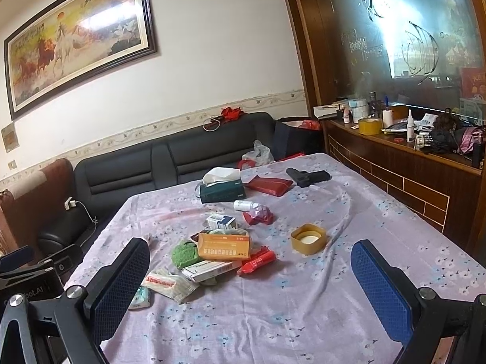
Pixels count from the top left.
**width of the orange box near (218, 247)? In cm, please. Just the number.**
5.2

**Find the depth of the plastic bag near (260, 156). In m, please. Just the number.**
1.696

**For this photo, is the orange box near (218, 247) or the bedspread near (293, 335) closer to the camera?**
bedspread

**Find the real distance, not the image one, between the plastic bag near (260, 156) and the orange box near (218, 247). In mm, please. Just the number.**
1260

